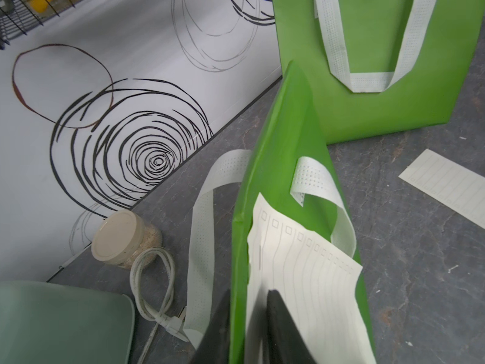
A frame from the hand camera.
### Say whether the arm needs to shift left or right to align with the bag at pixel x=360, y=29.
right

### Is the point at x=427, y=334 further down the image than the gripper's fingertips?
yes

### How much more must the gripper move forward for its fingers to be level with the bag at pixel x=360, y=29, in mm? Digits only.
258

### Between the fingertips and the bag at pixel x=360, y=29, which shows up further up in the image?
the bag at pixel x=360, y=29

